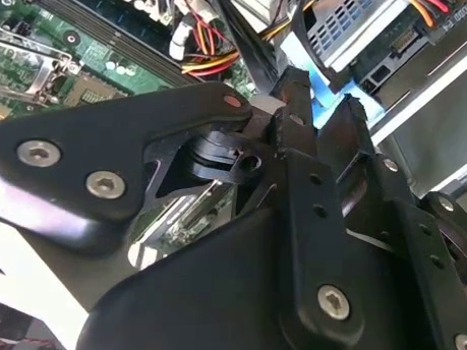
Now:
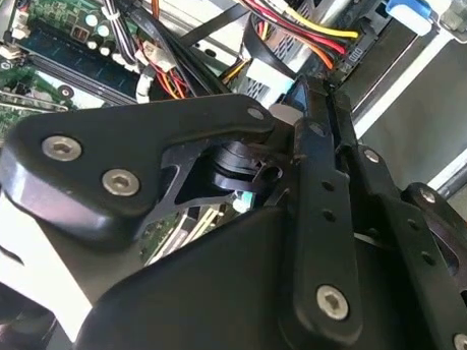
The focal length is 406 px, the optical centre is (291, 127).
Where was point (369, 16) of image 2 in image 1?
out of view
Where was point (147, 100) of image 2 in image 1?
[182, 51]
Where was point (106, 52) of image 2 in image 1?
out of view
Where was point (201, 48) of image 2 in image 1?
hidden
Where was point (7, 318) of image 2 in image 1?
out of view
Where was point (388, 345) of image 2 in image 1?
on the gripper
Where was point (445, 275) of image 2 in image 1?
on the gripper
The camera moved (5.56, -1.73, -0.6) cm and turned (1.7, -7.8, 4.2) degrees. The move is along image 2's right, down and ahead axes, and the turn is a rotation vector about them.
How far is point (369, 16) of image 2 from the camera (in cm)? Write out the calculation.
In image 1: out of view, so can't triangulate
Depth ≈ 14.8 cm
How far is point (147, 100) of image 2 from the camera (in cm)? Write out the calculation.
In image 1: (182, 51)
Lens distortion: small
Without the rotation = (182, 51) rotated by (-1.7, 7.8, -4.2) degrees = (235, 71)
Parallax in x = 235 - 147 = 88 px
Pixels from centre = 235 - 291 = -56 px
Depth = (focal length * move right - pixels from centre * move ahead) / parallax = (406 * 5.56 - (-56) * (-0.6)) / 88 = (2257.36 - 33.6) / 88 = 2223.76 / 88 = 25.3 cm
